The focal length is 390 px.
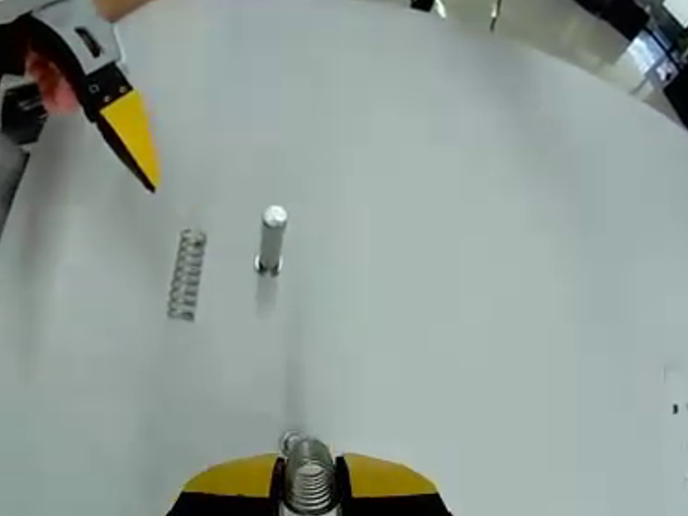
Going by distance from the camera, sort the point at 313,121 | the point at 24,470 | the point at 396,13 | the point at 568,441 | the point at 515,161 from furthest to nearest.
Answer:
1. the point at 396,13
2. the point at 515,161
3. the point at 313,121
4. the point at 568,441
5. the point at 24,470

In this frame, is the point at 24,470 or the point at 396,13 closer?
the point at 24,470

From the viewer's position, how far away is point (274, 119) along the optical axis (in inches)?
11.21

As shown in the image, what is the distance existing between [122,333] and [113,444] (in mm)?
64

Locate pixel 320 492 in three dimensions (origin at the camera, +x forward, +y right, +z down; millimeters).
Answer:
(100, -5, 68)

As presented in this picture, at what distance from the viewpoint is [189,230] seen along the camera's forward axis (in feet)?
0.753

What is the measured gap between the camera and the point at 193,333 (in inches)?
8.03

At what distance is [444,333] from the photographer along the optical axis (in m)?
0.239

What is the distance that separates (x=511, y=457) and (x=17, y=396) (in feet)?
1.019

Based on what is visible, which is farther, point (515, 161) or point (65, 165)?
point (515, 161)

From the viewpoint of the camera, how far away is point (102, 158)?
240 millimetres

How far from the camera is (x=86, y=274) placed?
0.665 feet

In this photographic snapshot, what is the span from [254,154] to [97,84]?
13.1 cm

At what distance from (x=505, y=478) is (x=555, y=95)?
432 millimetres

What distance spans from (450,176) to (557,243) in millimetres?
110

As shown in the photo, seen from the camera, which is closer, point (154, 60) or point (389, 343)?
point (389, 343)

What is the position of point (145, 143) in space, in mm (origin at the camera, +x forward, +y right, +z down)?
(156, -88, -54)

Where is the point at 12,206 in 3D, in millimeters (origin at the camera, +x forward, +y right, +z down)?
(208, -239, -44)

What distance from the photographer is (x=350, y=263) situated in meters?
0.245

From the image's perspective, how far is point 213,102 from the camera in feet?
0.923

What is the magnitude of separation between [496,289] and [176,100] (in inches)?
11.09

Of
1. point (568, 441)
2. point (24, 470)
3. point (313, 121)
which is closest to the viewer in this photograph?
point (24, 470)

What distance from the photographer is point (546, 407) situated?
234mm
